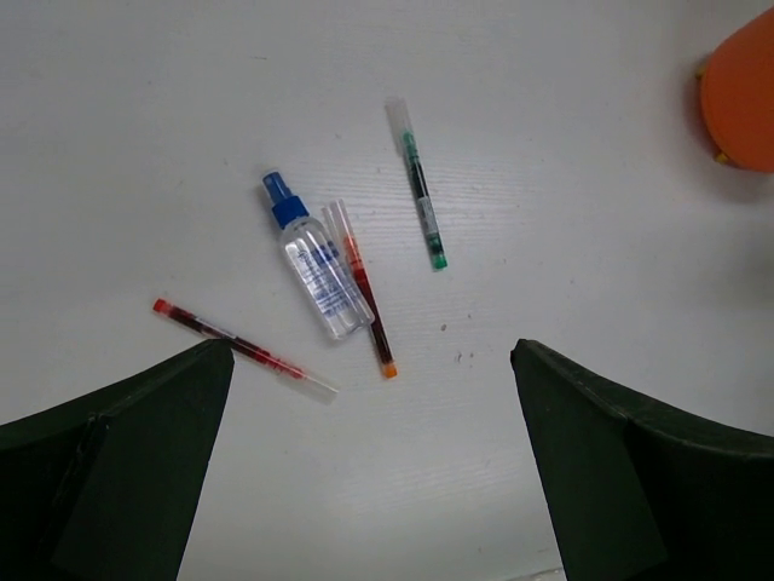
Turned upside down, would this picture show the blue spray cap at pixel (288, 208) on the gripper's right?
Yes.
From the camera's view, which way, right or left, would the gripper need to slide to meet the blue spray cap at pixel (288, 208)?
Left.
